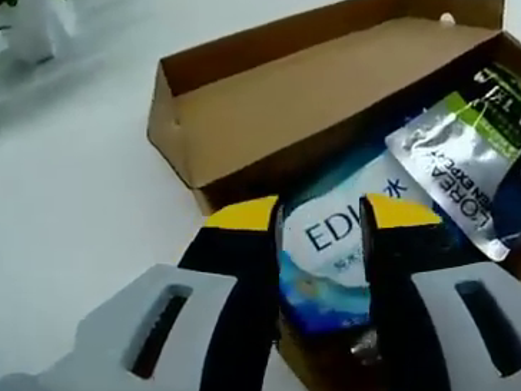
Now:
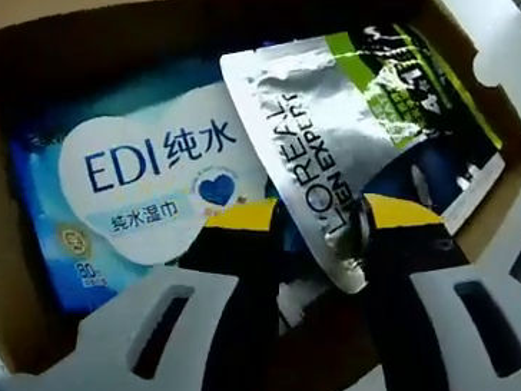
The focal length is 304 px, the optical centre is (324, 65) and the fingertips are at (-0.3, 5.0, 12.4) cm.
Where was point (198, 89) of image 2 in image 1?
[371, 163]
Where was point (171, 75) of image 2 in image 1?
[349, 159]
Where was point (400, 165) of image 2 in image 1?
[513, 171]
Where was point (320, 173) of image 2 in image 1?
[467, 192]
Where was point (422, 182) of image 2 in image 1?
out of view
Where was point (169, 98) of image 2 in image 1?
[353, 174]
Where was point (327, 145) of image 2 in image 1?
[466, 173]
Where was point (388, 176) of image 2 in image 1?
[509, 181]
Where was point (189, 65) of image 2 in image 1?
[360, 149]
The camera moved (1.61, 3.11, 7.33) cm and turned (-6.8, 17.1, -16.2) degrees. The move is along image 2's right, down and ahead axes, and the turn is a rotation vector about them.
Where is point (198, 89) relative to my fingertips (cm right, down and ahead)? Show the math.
Match in image 1: (371, 163)
Lens distortion: too large to triangulate
Depth by eye: about 13.8 cm
Right of the camera: about -6.1 cm
Down from the camera: about 1.2 cm
Offset = (right, down, depth) - fingertips = (-6.1, 1.2, 13.8) - (-0.3, 5.0, 12.4) = (-5.8, -3.8, 1.4) cm
Between the fingers? no
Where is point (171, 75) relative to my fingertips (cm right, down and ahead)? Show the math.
Match in image 1: (349, 159)
Lens distortion: too large to triangulate
Depth by eye: about 13.5 cm
Right of the camera: about -7.5 cm
Down from the camera: about 0.5 cm
Offset = (right, down, depth) - fingertips = (-7.5, 0.5, 13.5) - (-0.3, 5.0, 12.4) = (-7.2, -4.5, 1.1) cm
Between the fingers? no
